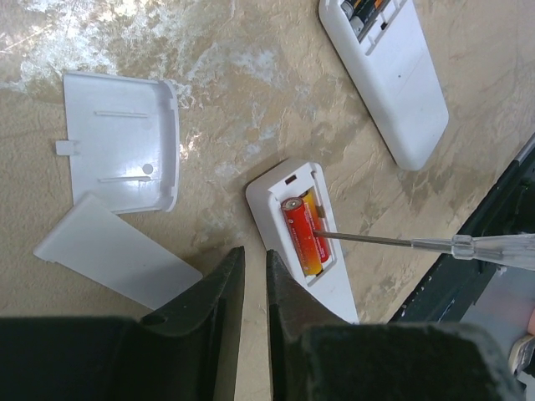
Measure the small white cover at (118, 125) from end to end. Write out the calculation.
Physical span ≈ 4.8 cm
Edge pixels: (114, 212), (121, 77)
Apparent span = √((121 - 114)² + (212 - 77)²) = 135 px
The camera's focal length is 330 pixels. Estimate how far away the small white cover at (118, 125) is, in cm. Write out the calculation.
Distance = focal length · physical span / apparent span = 330 · 4.8 / 135 = 11.7 cm
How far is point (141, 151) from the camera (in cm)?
12.1
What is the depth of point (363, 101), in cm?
19.7
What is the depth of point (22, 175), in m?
0.102
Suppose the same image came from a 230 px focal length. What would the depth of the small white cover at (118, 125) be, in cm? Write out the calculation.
Distance = focal length · physical span / apparent span = 230 · 4.8 / 135 = 8.2 cm
